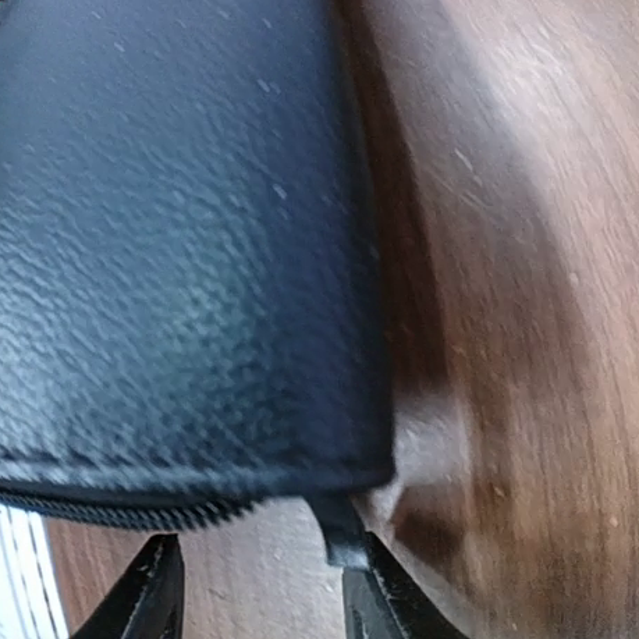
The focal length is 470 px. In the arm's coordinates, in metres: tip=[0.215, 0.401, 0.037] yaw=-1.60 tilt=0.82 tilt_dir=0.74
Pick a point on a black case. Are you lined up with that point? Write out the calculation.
Black case: at (138, 341)
Going straight down, the gripper lands at: (318, 526)
Gap right in the picture ≈ 0.014 m (as if seen from straight overhead; perspective puts the point's pixel left of the landing spot)
Gap up in the picture ≈ 0.044 m
Picture right, in the arm's axes = (cos(yaw), sin(yaw)) = (cos(-1.60), sin(-1.60)) = (-0.029, -1.000)
Picture up, in the arm's axes = (-sin(yaw), cos(yaw)) = (1.000, -0.029)
Move = gap right * picture right + gap up * picture up = 0.014 * (-0.029, -1.000) + 0.044 * (1.000, -0.029) = (0.044, -0.015) m
Goal = tip + move = (0.215, 0.401) + (0.044, -0.015) = (0.259, 0.386) m
Distance to move = sqrt(0.044^2 + (-0.015)^2) = 0.046 m
Lined up (within 0.02 m)? 0.046 >= 0.02, so no
